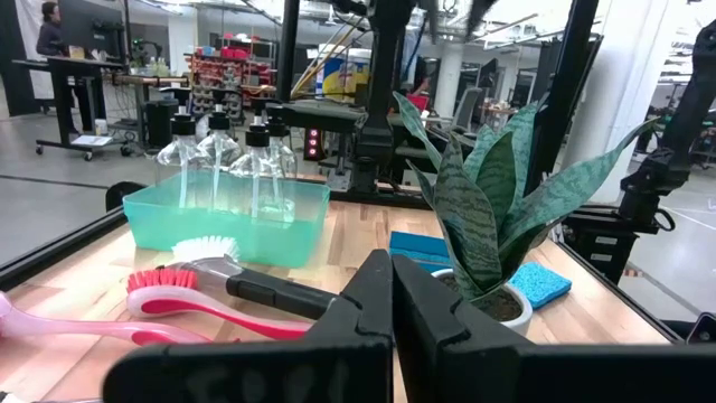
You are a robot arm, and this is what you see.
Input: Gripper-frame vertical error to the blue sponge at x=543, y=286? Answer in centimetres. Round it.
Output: down 21 centimetres
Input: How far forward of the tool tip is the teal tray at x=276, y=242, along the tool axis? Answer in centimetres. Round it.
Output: 33 centimetres
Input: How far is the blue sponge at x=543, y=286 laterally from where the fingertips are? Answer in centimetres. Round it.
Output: right 23 centimetres
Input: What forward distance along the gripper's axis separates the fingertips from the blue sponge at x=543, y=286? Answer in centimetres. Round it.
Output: 32 centimetres
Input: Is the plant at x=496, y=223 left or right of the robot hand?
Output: right
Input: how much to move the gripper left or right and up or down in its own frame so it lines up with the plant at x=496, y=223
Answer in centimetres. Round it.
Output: right 10 centimetres, then down 6 centimetres
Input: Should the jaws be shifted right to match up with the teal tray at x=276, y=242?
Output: no
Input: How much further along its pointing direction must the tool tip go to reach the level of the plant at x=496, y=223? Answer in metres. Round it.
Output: 0.18 metres
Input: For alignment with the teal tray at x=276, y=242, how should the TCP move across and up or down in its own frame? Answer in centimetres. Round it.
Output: left 12 centimetres, then down 15 centimetres
